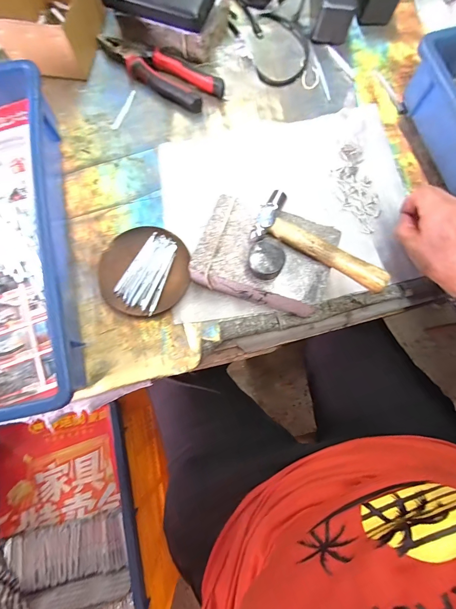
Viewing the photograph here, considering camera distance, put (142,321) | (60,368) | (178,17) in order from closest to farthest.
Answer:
1. (60,368)
2. (142,321)
3. (178,17)

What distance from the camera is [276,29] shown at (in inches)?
18.75

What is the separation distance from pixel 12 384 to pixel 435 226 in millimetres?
508

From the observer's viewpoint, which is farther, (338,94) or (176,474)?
(338,94)

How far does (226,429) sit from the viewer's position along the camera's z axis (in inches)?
16.56

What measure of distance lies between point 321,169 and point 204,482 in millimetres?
464

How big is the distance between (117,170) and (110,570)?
0.677 metres

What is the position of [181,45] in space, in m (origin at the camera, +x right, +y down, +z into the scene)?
(-0.071, -0.390, 0.440)

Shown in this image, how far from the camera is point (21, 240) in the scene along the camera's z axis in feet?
1.251

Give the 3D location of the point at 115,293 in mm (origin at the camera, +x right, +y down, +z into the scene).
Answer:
(-140, -13, 364)

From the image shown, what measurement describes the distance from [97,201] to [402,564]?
480 mm

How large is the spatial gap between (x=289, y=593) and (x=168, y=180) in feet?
1.471

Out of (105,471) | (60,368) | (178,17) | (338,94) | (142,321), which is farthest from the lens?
(105,471)

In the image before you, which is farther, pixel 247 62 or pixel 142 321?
pixel 247 62

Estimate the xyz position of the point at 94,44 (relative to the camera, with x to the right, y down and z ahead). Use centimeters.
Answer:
(-20.5, -40.0, 45.0)

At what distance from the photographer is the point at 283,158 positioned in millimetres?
425

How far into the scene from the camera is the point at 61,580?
53.2 centimetres

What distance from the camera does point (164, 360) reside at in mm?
358

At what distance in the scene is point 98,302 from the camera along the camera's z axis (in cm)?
37.9

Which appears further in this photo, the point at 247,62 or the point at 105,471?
the point at 105,471

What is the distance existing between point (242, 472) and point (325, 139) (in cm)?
49.0

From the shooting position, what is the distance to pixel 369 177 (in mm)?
415

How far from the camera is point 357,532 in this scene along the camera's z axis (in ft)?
0.731
